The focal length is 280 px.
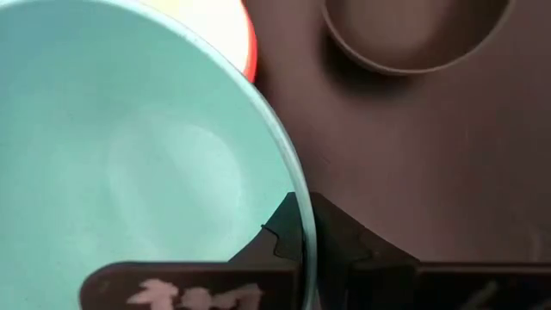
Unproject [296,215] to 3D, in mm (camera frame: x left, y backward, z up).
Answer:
(-6, -83, -17)

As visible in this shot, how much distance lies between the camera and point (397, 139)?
29.4 centimetres

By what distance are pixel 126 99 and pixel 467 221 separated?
329mm

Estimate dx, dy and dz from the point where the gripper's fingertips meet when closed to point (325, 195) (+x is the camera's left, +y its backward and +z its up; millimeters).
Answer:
(-44, -195, -24)

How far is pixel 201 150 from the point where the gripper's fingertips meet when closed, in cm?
6.2

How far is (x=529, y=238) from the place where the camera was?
285 millimetres

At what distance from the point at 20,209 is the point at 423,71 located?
27.2cm

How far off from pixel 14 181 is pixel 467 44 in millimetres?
312

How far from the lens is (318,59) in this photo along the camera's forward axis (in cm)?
29.9

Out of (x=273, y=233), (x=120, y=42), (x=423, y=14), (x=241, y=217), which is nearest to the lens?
(x=273, y=233)

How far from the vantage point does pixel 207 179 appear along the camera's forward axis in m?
0.143

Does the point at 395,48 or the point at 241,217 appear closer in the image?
the point at 241,217

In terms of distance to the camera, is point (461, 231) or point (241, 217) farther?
point (461, 231)

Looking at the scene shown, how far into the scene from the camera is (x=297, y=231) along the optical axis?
0.237 feet

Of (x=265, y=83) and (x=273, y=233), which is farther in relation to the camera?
(x=265, y=83)

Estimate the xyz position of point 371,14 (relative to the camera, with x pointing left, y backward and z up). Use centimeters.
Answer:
(-10.0, -29.1, 15.0)

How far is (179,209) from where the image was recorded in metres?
0.148

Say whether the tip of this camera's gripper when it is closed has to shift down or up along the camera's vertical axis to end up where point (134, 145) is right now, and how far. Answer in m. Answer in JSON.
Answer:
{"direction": "up", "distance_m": 0.024}

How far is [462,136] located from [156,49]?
0.987ft

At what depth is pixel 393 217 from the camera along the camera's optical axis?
0.298 meters

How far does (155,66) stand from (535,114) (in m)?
0.353

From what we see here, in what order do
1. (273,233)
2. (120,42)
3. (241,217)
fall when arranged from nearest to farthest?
(273,233), (120,42), (241,217)

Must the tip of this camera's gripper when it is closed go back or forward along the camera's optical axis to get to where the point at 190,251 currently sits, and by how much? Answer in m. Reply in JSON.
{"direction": "forward", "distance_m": 0.038}

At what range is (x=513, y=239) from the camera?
0.940 feet

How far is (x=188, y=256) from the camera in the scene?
147mm

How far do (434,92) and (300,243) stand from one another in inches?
11.30

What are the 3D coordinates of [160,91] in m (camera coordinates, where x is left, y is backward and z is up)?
(0.053, -0.128, 0.030)
